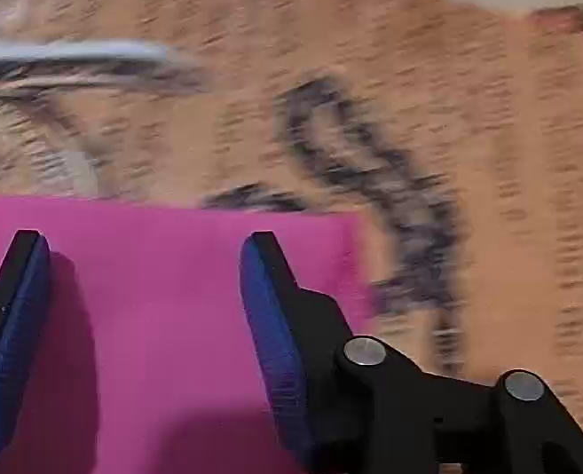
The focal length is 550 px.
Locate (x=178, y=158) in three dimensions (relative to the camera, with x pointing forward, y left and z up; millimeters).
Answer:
(156, 33, 23)

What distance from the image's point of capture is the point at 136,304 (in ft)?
0.40

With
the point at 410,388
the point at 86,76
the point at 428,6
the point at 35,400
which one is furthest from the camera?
the point at 428,6

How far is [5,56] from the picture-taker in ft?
0.52

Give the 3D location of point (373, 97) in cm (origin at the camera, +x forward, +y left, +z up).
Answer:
(17.1, -2.7, 4.3)

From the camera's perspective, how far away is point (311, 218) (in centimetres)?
13.7

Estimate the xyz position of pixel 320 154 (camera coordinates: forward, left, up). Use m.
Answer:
(0.163, -0.009, 0.024)

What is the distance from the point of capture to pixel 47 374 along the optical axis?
0.369 feet

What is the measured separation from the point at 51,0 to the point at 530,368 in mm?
196

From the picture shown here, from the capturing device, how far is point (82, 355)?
0.380ft

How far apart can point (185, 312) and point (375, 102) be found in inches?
3.57

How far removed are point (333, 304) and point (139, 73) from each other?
0.340 ft

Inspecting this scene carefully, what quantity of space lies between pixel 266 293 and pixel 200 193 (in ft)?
0.20

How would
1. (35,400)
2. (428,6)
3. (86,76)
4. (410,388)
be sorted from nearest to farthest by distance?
(410,388) → (35,400) → (86,76) → (428,6)

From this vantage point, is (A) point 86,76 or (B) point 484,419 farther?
(A) point 86,76

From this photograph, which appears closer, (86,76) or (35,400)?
(35,400)

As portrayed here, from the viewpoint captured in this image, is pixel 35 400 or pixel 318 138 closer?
pixel 35 400

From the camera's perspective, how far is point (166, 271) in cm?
12.6

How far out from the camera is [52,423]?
0.11 m

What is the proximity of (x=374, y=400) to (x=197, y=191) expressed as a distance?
94mm

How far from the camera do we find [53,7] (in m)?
0.16

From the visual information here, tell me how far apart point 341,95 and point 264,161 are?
3.4cm

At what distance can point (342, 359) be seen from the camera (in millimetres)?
84
